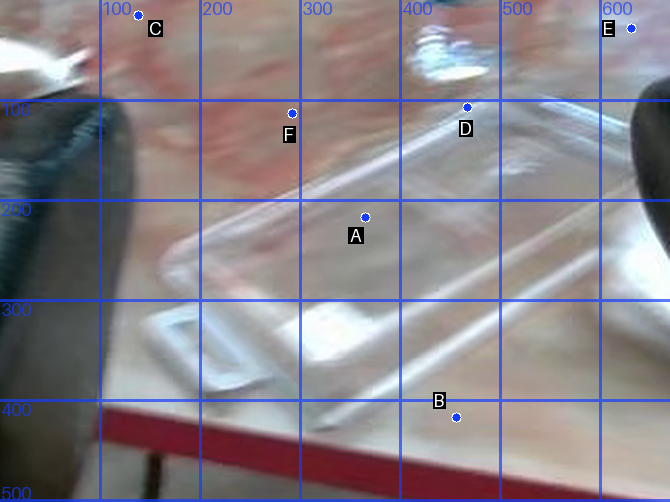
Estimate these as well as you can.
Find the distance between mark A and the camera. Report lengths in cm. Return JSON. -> {"result_cm": 32.5}
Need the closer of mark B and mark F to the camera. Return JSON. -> {"result": "mark B"}
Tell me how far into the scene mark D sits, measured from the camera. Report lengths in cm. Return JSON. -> {"result_cm": 39.2}
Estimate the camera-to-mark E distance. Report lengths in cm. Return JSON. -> {"result_cm": 45.4}
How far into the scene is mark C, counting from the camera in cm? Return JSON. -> {"result_cm": 58.7}
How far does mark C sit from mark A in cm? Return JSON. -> {"result_cm": 34.1}
